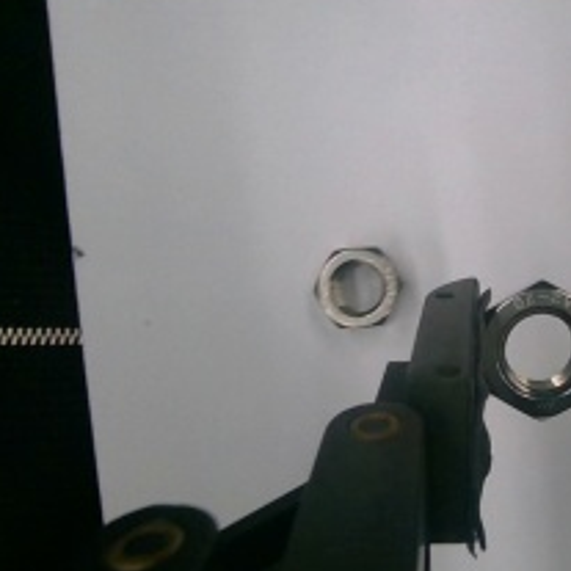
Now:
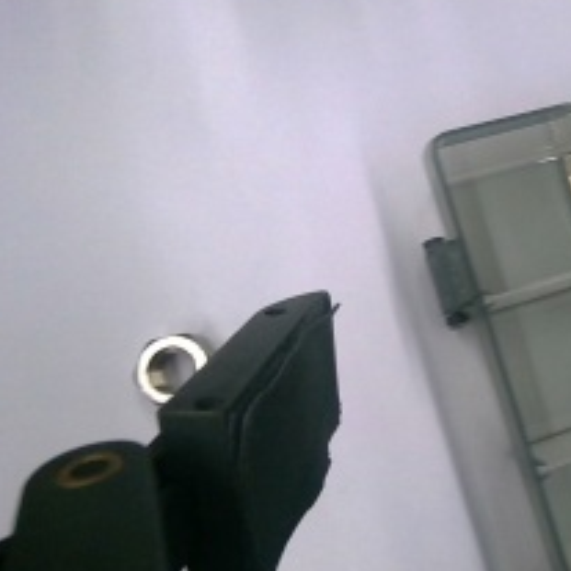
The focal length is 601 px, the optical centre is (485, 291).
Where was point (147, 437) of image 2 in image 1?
[315, 357]
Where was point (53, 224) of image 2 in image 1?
[233, 100]
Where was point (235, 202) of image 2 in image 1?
[438, 99]
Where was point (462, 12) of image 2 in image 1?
out of view
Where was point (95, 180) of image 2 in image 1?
[282, 53]
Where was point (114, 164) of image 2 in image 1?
[305, 36]
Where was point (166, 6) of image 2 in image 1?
out of view
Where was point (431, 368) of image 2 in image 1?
out of view
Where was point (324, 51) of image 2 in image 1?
out of view
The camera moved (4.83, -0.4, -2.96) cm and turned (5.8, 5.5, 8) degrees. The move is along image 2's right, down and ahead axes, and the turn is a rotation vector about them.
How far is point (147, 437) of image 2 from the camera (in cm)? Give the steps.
Same point in image 1: (315, 357)
Lens distortion: small
With the camera's turn undone = (315, 357) rotated by (-5.8, -5.5, -8) degrees = (263, 451)
Parallax in x = 263 − 147 = 116 px
Pixels from centre = 263 − 485 = -222 px
Depth = (focal length × move right − pixels from centre × move ahead) / parallax = (601 × 4.83 − (-222) × (-2.96)) / 116 = (2902.83 − 657.12) / 116 = 2245.71 / 116 = 19.4 cm
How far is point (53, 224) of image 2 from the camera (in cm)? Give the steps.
Same point in image 1: (233, 100)
Lens distortion: small
With the camera's turn undone = (233, 100) rotated by (-5.8, -5.5, -8) degrees = (148, 199)
Parallax in x = 148 − 53 = 95 px
Pixels from centre = 148 − 485 = -337 px
Depth = (focal length × move right − pixels from centre × move ahead) / parallax = (601 × 4.83 − (-337) × (-2.96)) / 95 = (2902.83 − 997.52) / 95 = 1905.31 / 95 = 20.1 cm
